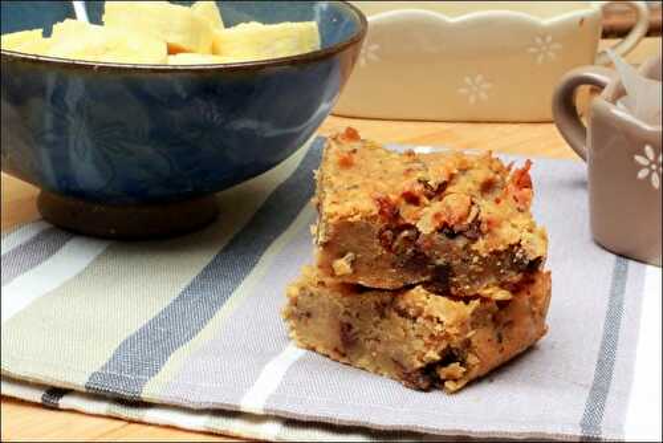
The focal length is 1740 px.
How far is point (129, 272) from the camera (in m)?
0.533
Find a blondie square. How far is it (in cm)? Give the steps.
Pixel: (415, 328)
Edges: (285, 320), (542, 333)
Apparent span = sqrt((542 - 285)^2 + (333 - 320)^2) = 257 px
Actual span: about 7.0 cm
Distance = focal length * actual span / apparent span = 1740 * 7.0 / 257 = 47.4 cm
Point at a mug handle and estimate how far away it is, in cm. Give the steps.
Pixel: (569, 108)
Edges: (569, 145), (586, 66)
Apparent span = sqrt((586 - 569)^2 + (145 - 66)^2) = 81 px
Actual span: about 2.8 cm
Distance = focal length * actual span / apparent span = 1740 * 2.8 / 81 = 60.1 cm
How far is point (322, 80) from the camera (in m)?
0.552
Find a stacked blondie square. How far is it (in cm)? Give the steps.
Pixel: (422, 264)
Edges: (316, 238), (549, 299)
Apparent span = sqrt((549 - 316)^2 + (299 - 238)^2) = 241 px
Actual span: about 6.5 cm
Distance = focal length * actual span / apparent span = 1740 * 6.5 / 241 = 46.9 cm
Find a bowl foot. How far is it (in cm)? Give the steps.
Pixel: (127, 216)
Edges: (41, 215), (215, 218)
Apparent span = sqrt((215 - 41)^2 + (218 - 215)^2) = 174 px
Actual span: about 5.6 cm
Distance = focal length * actual span / apparent span = 1740 * 5.6 / 174 = 56.0 cm
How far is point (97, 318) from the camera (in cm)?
50.1
